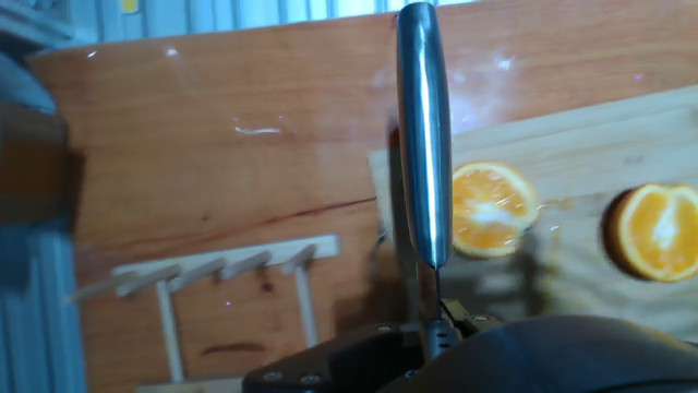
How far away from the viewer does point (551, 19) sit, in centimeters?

I'd estimate 43.3 centimeters.

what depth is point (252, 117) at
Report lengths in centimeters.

Close to 46.3 centimeters.

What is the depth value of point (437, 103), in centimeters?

20.0 centimeters from the camera.

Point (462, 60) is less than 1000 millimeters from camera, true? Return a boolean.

true

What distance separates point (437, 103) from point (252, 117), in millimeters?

Just about 296 millimeters.

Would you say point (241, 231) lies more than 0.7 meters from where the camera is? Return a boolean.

false

